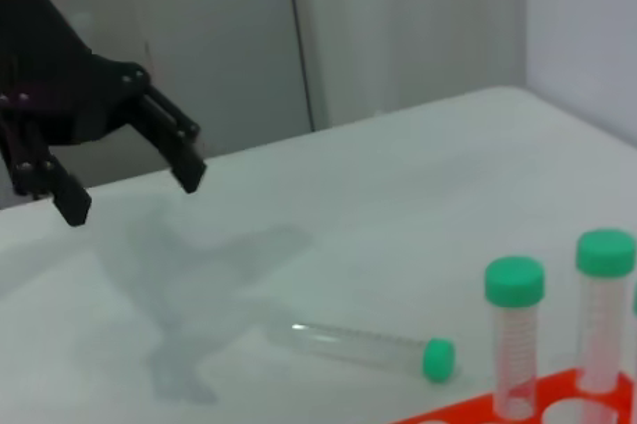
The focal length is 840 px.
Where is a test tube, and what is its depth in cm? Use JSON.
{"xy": [605, 250], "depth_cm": 30.0}
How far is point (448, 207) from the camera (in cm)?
60.8
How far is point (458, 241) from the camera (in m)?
0.565
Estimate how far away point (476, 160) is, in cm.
66.9
